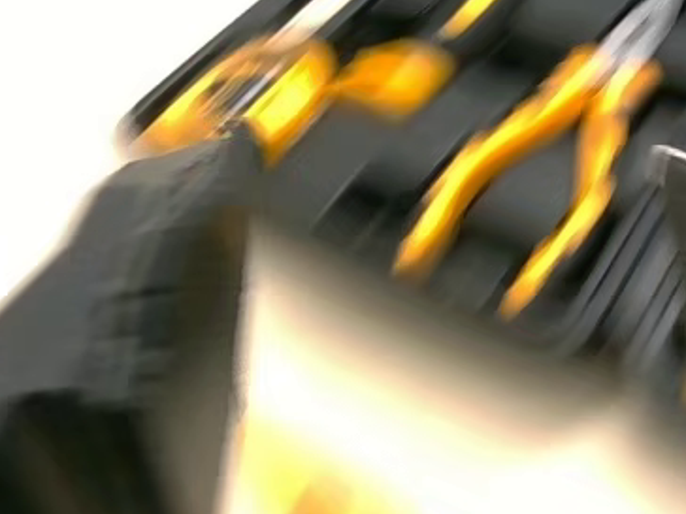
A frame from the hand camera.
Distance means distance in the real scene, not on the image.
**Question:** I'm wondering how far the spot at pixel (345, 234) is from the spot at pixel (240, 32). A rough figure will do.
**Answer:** 0.13 meters.

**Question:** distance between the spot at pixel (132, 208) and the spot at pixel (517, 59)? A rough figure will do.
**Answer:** 0.23 meters.

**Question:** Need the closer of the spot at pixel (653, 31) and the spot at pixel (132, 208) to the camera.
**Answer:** The spot at pixel (132, 208).

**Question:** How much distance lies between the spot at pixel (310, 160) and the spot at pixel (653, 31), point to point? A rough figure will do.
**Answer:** 0.14 meters.

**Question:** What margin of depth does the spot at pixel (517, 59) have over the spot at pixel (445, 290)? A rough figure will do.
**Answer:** 0.05 meters.

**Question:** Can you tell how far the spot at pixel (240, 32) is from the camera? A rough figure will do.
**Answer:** 0.33 meters.

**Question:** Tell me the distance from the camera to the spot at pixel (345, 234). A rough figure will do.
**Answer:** 0.25 meters.

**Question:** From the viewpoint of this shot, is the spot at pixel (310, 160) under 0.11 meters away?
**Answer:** No.

